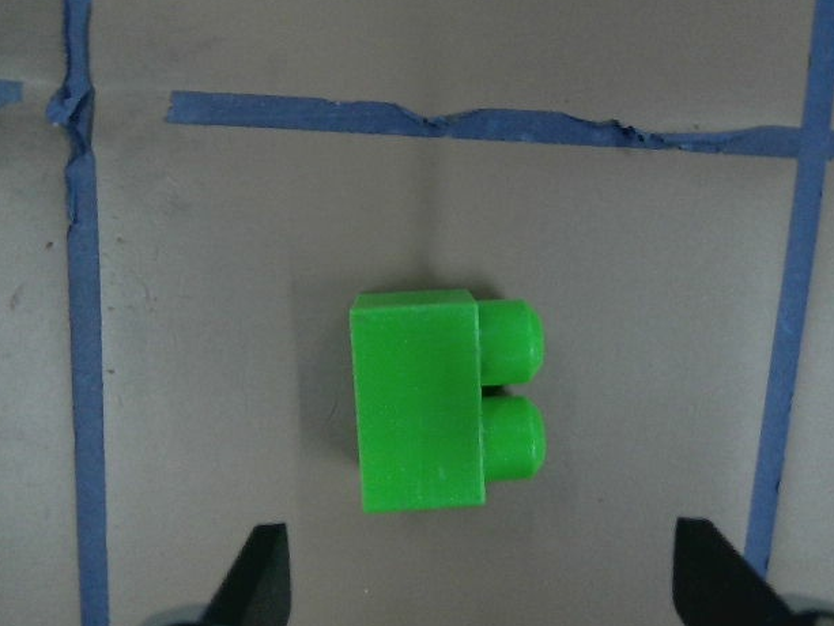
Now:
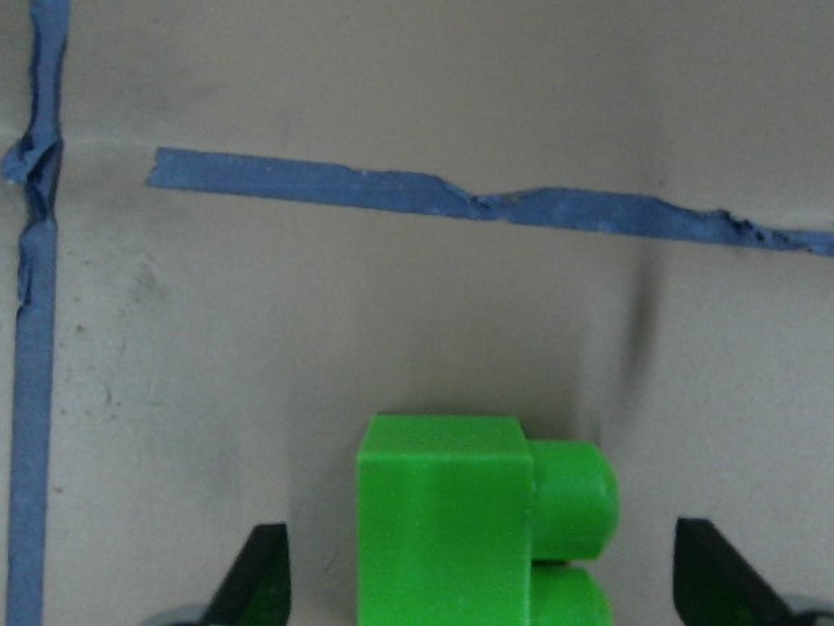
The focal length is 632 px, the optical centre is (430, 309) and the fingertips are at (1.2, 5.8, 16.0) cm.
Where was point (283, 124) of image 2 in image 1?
[271, 68]
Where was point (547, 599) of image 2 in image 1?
[494, 414]
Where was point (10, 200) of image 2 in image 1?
[55, 139]
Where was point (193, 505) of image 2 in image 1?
[221, 375]
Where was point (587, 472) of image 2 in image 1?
[520, 319]
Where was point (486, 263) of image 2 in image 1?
[437, 170]
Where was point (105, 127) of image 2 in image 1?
[128, 76]
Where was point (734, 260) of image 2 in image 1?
[624, 159]
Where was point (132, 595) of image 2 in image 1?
[177, 449]
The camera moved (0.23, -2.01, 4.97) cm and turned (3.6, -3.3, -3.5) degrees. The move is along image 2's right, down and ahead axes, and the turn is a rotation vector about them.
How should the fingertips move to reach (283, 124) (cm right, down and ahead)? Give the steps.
Match in image 1: (271, 68)
Lens distortion: small
Without the rotation = (271, 68) rotated by (-3.6, 3.3, 3.5) degrees = (325, 107)
Disparity in x = 325 − 283 = 42 px
Pixels from centre = 325 − 430 = -105 px
Depth = (focal length × move right − pixels from centre × move ahead) ÷ disparity = (632 × 0.23 − (-105) × 4.97) ÷ 42 = (145.36 − (-521.85)) ÷ 42 = 667.21 ÷ 42 = 15.9 cm
Right of the camera = (x − centre x) × depth ÷ focal length = (283 − 430) × 15.9 ÷ 632 = -3.7 cm
Down from the camera = (y − centre y) × depth ÷ focal length = (124 − 309) × 15.9 ÷ 632 = -4.7 cm
Offset = (right, down, depth) − fingertips = (-3.7, -4.7, 15.9) − (1.2, 5.8, 16.0) = (-4.9, -10.5, -0.1) cm
If I closed now, would that point be between the fingertips? no
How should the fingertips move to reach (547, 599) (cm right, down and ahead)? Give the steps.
Match in image 1: (494, 414)
Lens distortion: small
Without the rotation = (494, 414) rotated by (-3.6, 3.3, 3.5) degrees = (524, 461)
Disparity in y = 461 − 599 = -138 px
Pixels from centre = 461 − 309 = 152 px
Depth = (focal length × move down − pixels from centre × move ahead) ÷ disparity = (632 × (-2.01) − 152 × 4.97) ÷ (-138) = (-1270.32 − 755.44) ÷ (-138) = -2025.76 ÷ (-138) = 14.7 cm
Right of the camera = (x − centre x) × depth ÷ focal length = (547 − 430) × 14.7 ÷ 632 = 2.7 cm
Down from the camera = (y − centre y) × depth ÷ focal length = (599 − 309) × 14.7 ÷ 632 = 6.7 cm
Offset = (right, down, depth) − fingertips = (2.7, 6.7, 14.7) − (1.2, 5.8, 16.0) = (1.5, 0.9, -1.3) cm
If I closed now, would that point be between the fingertips? yes
